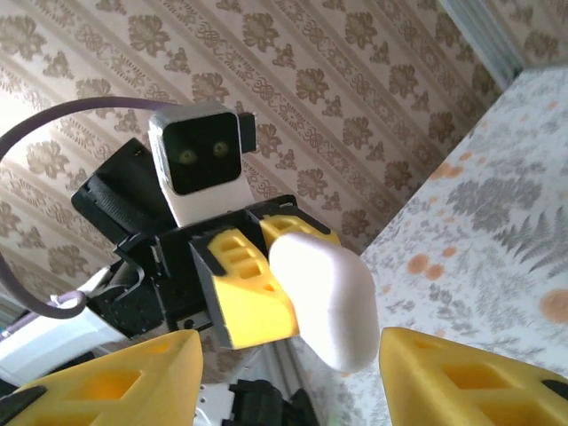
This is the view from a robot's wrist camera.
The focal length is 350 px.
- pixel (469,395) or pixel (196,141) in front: Pixel (469,395)
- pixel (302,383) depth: 595 millimetres
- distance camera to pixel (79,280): 676 millimetres
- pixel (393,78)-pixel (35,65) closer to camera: Pixel (35,65)
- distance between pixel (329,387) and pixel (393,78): 597 millimetres
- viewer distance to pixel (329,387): 545 millimetres
